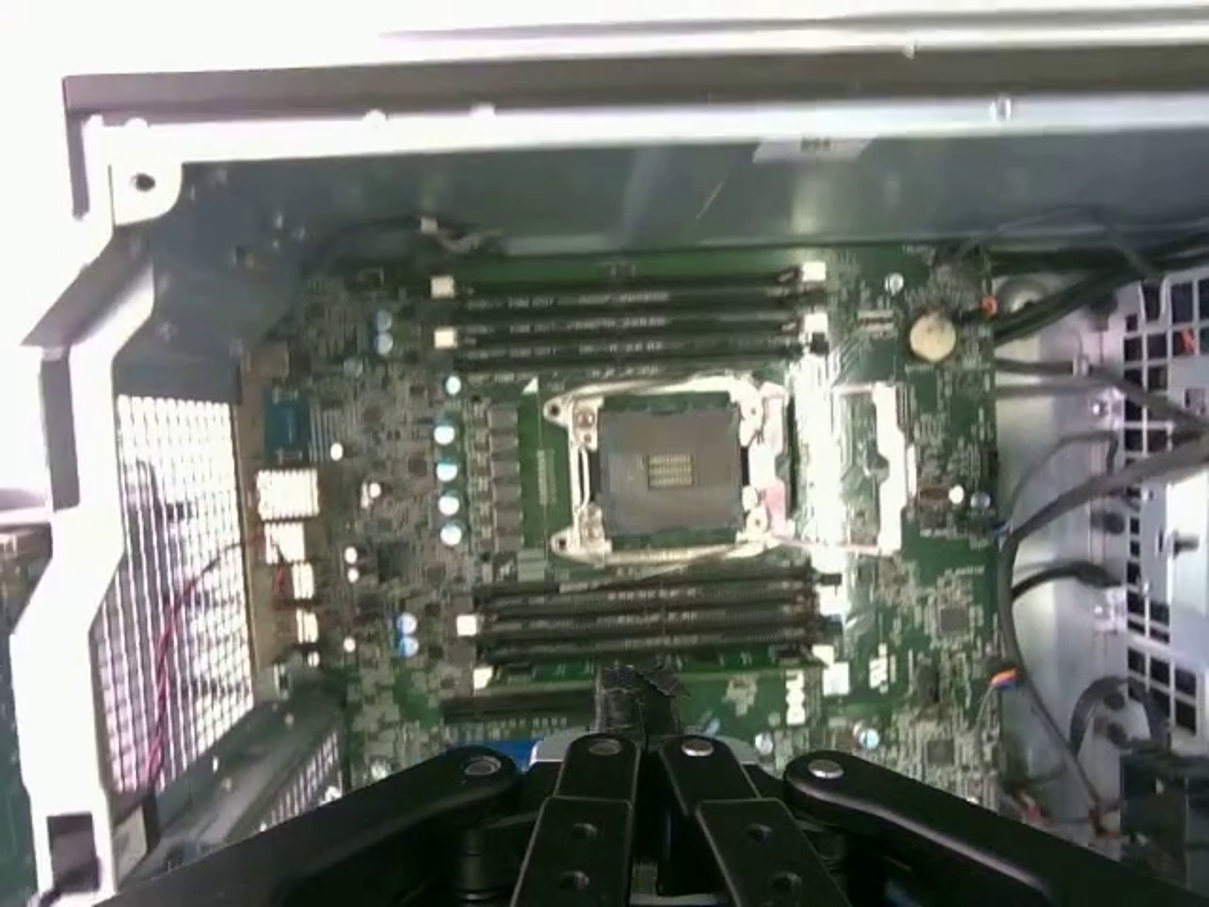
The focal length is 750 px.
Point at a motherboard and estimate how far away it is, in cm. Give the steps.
Pixel: (703, 467)
Edges: (255, 524), (996, 524)
Size in the image = 996 - 255 = 741 px
True size ≈ 30.2 cm
Distance = focal length * true size / size in the image = 750 * 30.2 / 741 = 30.6 cm
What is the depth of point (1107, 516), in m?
0.34
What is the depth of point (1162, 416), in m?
0.30
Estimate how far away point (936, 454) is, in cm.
31.9
